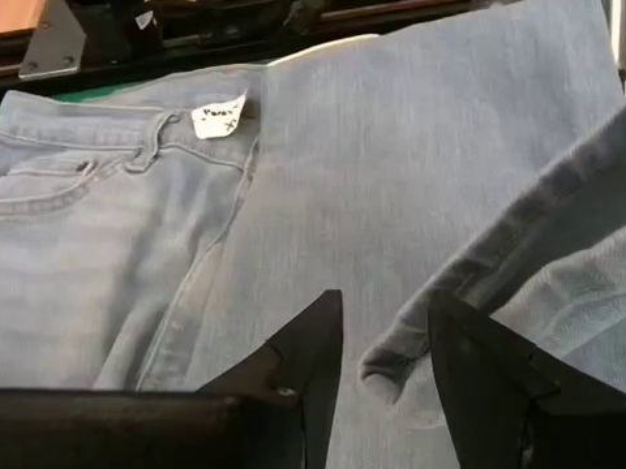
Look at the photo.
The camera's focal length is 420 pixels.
Q: Which is the closer of the two, pixel [492, 341] or pixel [60, 318]? Tell me briefly.
A: Should be pixel [492, 341].
Q: In this image, which is closer: pixel [146, 365] or pixel [114, 179]? Answer in a sentence.
A: It looks like pixel [146, 365] is nearer.
Q: In this picture, how far from the camera is pixel [204, 435]? Tell me briefly.
A: 3.6 cm or so.
Q: Any idea how far pixel [204, 435] is from pixel [114, 179]? Answer in a sentence.
A: It's about 27.2 cm.
Q: Where along the depth axis is pixel [65, 347], counting from the camera? Answer in a sentence.
A: It's roughly 21.9 cm from the lens.
Q: How far off is pixel [592, 39] from whoever took this picture? Tell me briefly.
A: Approximately 23.0 cm.
